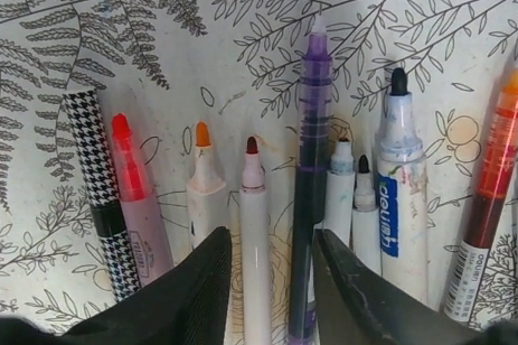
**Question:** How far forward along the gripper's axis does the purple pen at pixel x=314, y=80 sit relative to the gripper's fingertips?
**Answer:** 1.3 inches

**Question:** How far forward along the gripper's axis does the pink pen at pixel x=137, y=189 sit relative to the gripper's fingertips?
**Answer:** 0.4 inches

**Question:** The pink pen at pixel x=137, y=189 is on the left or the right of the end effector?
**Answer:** left

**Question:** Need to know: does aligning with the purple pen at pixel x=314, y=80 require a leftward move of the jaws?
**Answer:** nope

